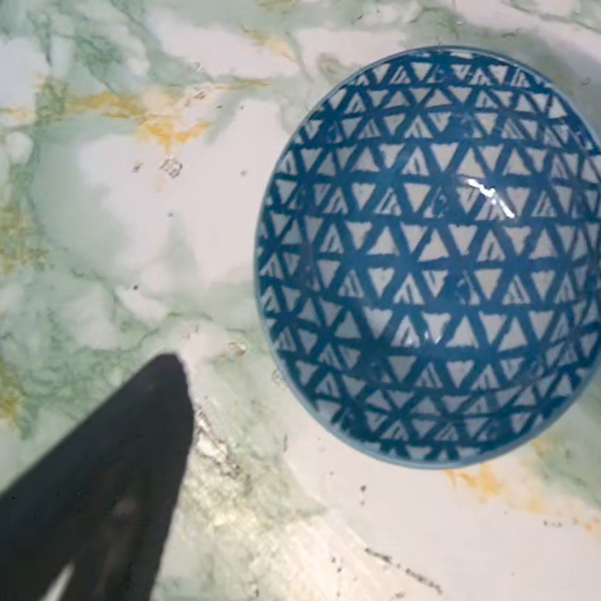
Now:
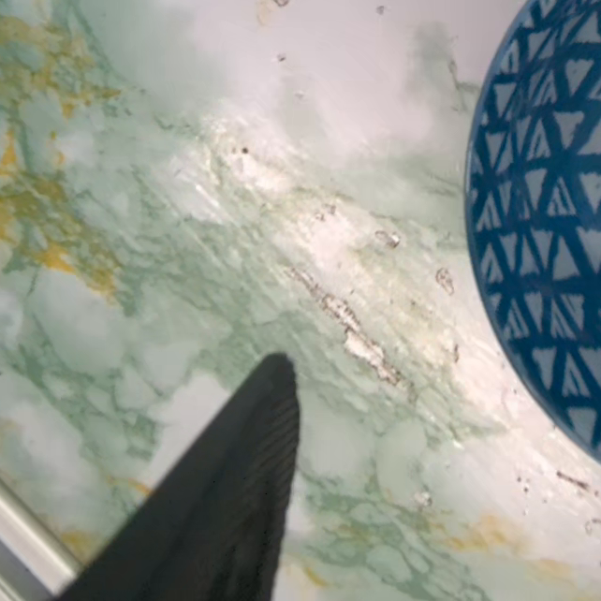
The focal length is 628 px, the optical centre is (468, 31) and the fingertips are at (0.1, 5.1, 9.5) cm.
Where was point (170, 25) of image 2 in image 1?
[93, 198]
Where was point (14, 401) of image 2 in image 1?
out of view
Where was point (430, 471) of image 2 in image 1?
[259, 560]
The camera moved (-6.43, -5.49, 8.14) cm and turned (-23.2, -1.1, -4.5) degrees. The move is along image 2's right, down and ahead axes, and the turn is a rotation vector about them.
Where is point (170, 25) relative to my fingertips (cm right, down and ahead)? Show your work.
Same point in image 1: (93, 198)
Lens distortion: small, but non-square pixels can throw off triangulation
Depth ~ 18.7 cm
Right of the camera = (x - centre x) * depth / focal length = (170 - 468) * 18.7 / 628 = -8.9 cm
Down from the camera = (y - centre y) * depth / focal length = (25 - 31) * 18.7 / 628 = -0.2 cm
From the fingertips = (right, down, depth) - fingertips = (-8.9, -0.2, 18.7) - (0.1, 5.1, 9.5) = (-9.0, -5.3, 9.2) cm
Between the fingers? no
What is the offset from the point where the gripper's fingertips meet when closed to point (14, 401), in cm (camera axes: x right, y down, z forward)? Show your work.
Same point in image 1: out of view, so can't triangulate
Depth ~ 18.7 cm
Right of the camera ~ -13.7 cm
Down from the camera ~ 10.3 cm
From the fingertips = (right, down, depth) - fingertips = (-13.7, 10.3, 18.7) - (0.1, 5.1, 9.5) = (-13.8, 5.2, 9.2) cm
Between the fingers? no
